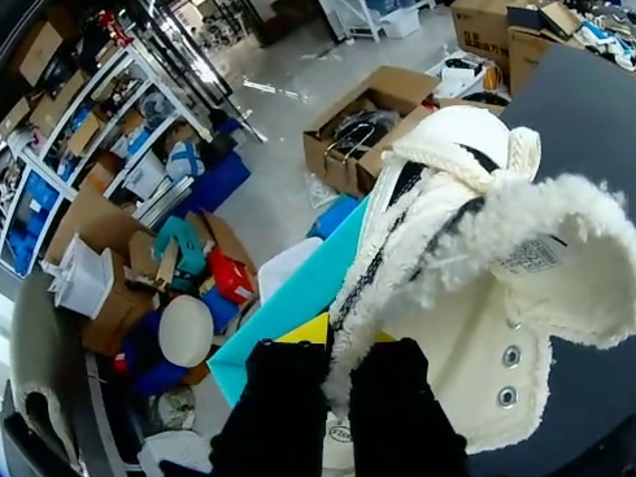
Out of the teal shoebox at pixel column 299, row 302 and pixel column 317, row 132, which is closer in? The teal shoebox at pixel column 299, row 302.
So how far is the teal shoebox at pixel column 299, row 302 from pixel column 239, row 44, in feet? 17.6 ft.
Which has the larger distance to the camera, pixel column 314, row 186 or pixel column 230, row 319? Pixel column 314, row 186.
Distance of pixel column 239, row 44 from the lens, in feet? 13.1 ft.
Tell me if pixel column 554, row 125 is farther away than pixel column 148, row 200. Yes or no? No.
How much distance separates the camera from pixel column 125, row 112, in feet? 5.1 ft.
Next, the distance between pixel column 314, row 186 and pixel column 230, row 319. Report lengths in feet. 3.0 ft.
